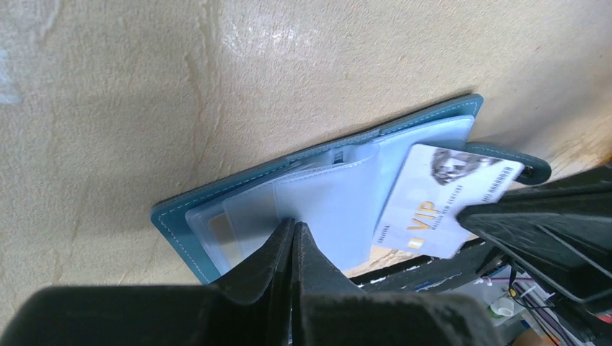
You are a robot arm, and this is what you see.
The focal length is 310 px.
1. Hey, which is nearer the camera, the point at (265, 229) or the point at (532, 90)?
point at (265, 229)
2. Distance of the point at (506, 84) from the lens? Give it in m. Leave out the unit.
0.161
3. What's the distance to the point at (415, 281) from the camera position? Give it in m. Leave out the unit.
0.347
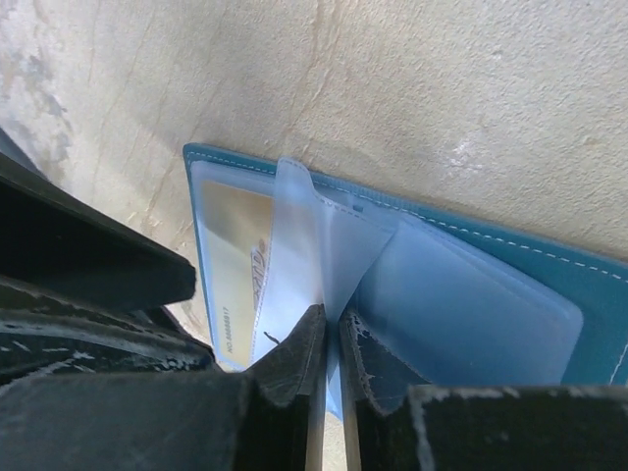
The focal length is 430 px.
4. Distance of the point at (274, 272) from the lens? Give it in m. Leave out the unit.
0.156
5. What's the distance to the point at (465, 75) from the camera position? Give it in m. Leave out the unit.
0.099
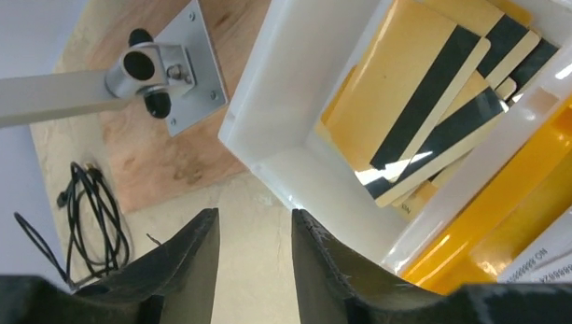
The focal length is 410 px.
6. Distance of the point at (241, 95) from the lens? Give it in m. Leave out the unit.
0.210
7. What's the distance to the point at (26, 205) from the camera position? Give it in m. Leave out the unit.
0.790
